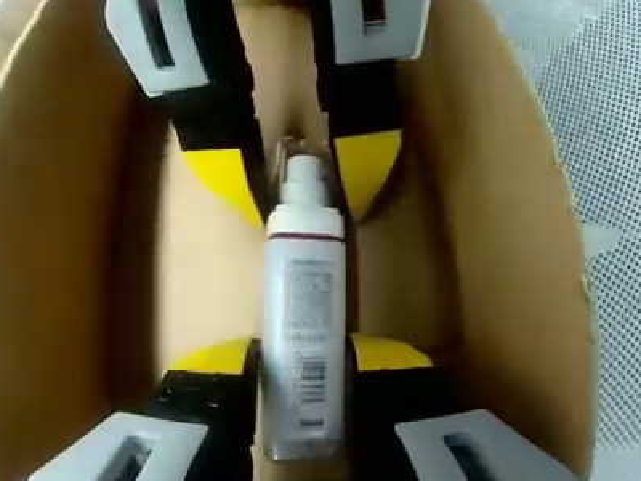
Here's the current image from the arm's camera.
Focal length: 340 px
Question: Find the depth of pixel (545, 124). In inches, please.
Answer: around 3 inches

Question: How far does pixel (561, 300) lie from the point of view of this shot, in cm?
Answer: around 7 centimeters

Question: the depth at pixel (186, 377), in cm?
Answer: around 8 centimeters

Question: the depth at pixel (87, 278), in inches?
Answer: around 5 inches

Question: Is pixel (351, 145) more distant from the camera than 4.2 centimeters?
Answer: yes

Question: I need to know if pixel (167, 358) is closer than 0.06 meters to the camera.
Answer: no

